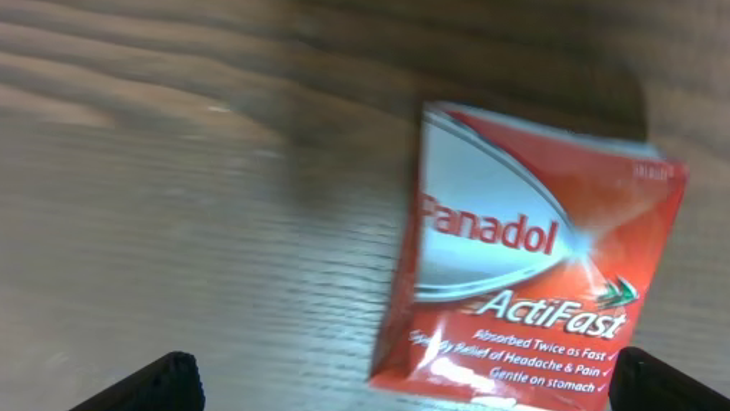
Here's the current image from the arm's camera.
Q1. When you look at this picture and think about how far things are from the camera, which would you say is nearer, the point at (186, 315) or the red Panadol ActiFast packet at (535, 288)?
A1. the red Panadol ActiFast packet at (535, 288)

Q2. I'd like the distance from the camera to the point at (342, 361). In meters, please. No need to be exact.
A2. 0.17 meters

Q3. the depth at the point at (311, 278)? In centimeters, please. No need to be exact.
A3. 17 centimeters

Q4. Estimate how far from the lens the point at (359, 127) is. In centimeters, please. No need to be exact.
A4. 15 centimeters

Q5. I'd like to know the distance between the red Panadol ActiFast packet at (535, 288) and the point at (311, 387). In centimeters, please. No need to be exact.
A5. 10 centimeters

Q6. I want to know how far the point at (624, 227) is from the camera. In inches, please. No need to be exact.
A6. 5 inches

